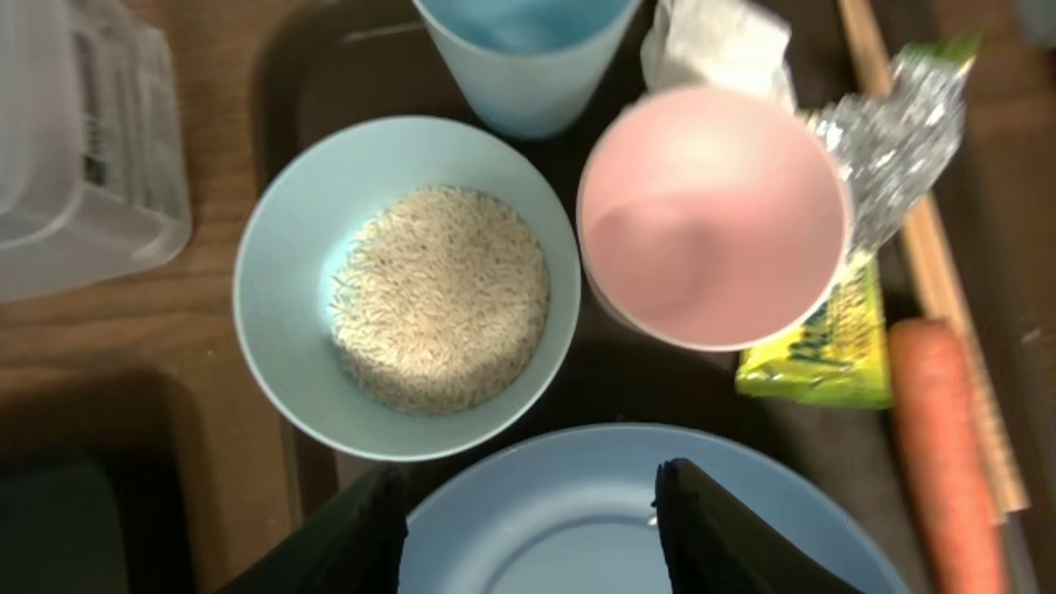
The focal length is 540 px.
Input: Determine whether the white rice at column 441, row 294 is narrower than 5 cm.
Output: no
